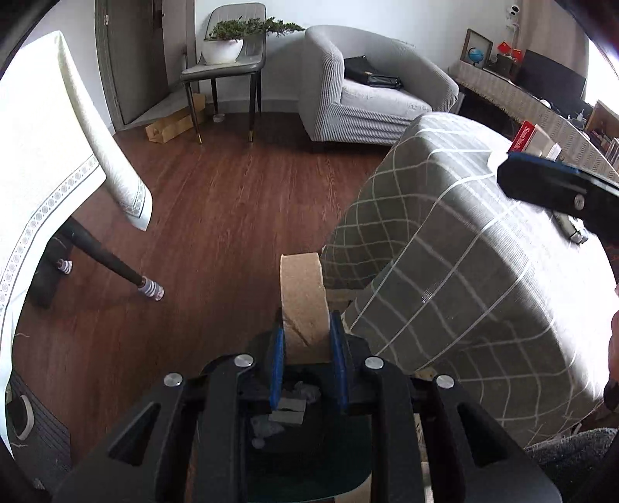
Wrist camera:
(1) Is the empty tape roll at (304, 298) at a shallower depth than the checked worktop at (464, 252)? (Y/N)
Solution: Y
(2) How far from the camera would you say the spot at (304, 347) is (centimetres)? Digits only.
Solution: 10.0
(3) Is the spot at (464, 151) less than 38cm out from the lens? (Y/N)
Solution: Y
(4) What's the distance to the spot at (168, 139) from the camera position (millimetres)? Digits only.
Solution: 1130
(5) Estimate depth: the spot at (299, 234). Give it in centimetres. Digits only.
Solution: 78.6
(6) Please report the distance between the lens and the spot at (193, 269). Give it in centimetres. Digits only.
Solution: 67.5
